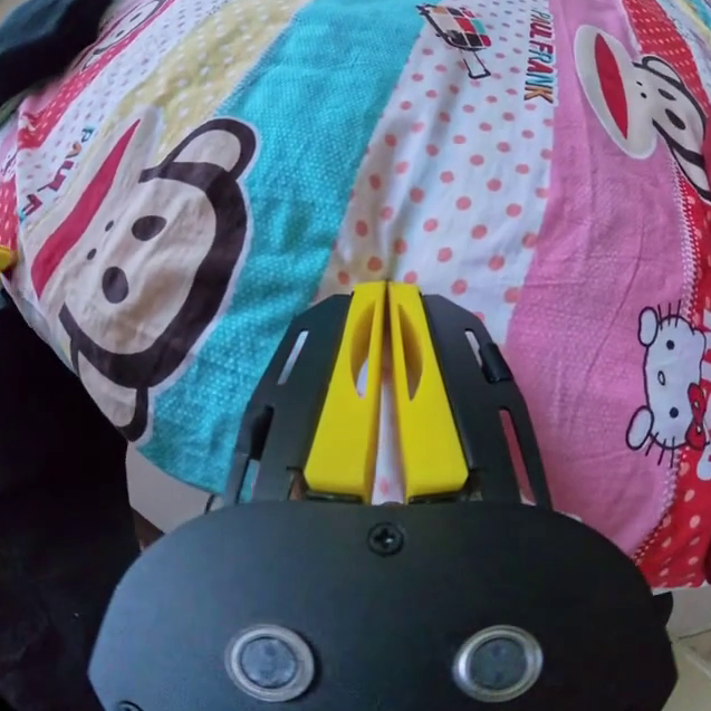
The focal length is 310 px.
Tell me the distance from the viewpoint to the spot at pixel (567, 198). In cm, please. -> Approximately 14.9 centimetres.
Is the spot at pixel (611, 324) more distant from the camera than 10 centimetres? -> yes
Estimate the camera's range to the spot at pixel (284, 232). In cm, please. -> Estimated at 16.1 centimetres.
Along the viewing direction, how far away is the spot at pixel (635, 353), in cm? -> 13.9 centimetres, roughly.
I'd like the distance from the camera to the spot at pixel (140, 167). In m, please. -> Somewhere near 0.175 metres.
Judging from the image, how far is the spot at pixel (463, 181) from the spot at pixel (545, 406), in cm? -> Approximately 13.7 centimetres.
